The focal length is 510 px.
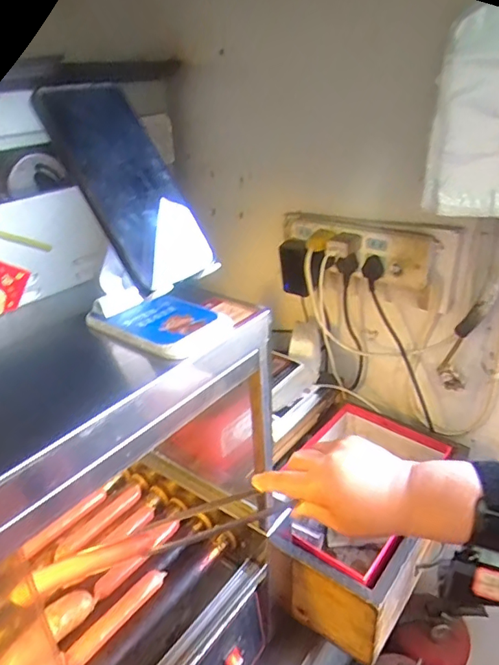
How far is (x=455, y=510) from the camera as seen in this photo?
0.384 meters

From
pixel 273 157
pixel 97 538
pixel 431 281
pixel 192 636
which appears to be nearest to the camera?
pixel 192 636

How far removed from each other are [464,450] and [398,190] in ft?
1.354

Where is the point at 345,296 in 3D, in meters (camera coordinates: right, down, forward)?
(0.161, -0.060, 0.851)

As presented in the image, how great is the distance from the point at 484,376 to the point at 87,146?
680 millimetres

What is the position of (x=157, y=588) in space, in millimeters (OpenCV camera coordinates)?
(-95, 266, 527)

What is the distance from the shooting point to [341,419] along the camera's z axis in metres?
0.892

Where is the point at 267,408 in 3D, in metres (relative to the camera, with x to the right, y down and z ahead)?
(0.017, 0.072, 0.479)

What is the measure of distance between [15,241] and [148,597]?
18.82 inches

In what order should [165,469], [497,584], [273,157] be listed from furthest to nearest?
[273,157]
[165,469]
[497,584]

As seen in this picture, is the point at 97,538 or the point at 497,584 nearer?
the point at 497,584

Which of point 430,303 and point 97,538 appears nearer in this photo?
point 97,538

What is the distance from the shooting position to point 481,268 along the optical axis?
28.09 inches

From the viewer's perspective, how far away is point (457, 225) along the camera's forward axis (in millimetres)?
718

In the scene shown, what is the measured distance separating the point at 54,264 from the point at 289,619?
23.27 inches

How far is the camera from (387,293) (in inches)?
31.75

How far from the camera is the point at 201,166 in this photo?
95.5cm

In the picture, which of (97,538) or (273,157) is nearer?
(97,538)

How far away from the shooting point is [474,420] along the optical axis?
838mm

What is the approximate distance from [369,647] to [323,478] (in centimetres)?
33.5

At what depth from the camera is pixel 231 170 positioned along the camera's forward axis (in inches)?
36.06

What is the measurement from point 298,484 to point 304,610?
1.115ft

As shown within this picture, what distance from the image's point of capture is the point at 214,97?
86.3cm
